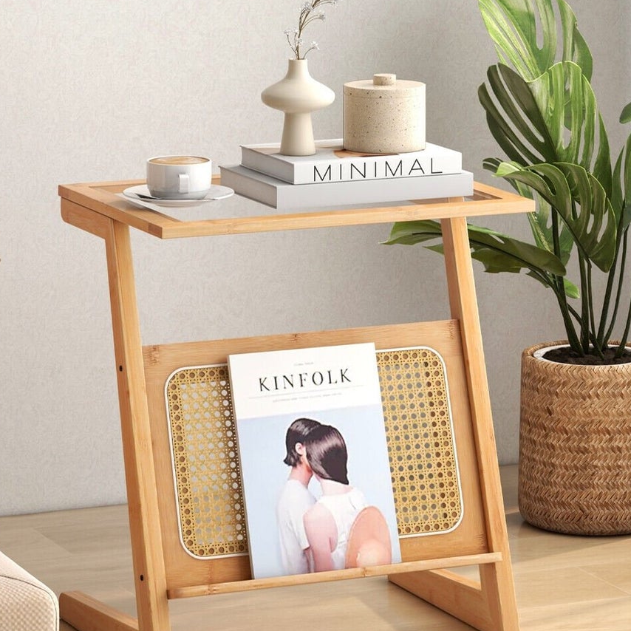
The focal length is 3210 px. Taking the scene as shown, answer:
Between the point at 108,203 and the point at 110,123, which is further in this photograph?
the point at 110,123

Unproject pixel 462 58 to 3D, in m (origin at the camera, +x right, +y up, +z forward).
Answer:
(0.30, 0.52, 6.51)

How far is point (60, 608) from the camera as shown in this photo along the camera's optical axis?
5312 mm

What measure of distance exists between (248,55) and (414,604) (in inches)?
51.8

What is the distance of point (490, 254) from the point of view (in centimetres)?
598

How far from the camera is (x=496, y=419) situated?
22.5 feet

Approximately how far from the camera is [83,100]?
238 inches

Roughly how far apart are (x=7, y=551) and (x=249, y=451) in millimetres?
1179

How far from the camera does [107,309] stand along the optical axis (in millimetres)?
6200

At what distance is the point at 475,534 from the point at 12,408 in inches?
56.0

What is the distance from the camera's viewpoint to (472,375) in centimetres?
502

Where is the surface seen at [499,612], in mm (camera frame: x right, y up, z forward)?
(287, -466, 5023)

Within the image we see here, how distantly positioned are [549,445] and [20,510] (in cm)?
105

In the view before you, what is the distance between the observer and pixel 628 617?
5238 mm

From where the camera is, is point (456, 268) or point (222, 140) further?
point (222, 140)

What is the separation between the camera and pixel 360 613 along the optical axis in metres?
5.31

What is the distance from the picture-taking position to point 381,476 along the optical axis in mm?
4903

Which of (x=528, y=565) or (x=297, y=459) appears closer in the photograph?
(x=297, y=459)

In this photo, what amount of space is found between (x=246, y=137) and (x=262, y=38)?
198mm

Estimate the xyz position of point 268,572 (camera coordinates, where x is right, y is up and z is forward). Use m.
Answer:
(-0.07, -0.38, 4.78)

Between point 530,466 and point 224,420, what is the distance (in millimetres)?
1402
